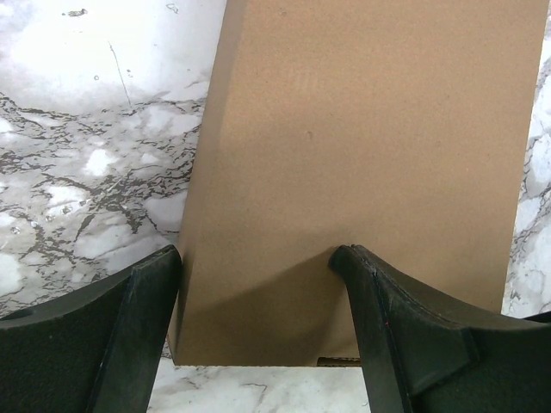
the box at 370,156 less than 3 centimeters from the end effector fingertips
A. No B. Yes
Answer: A. No
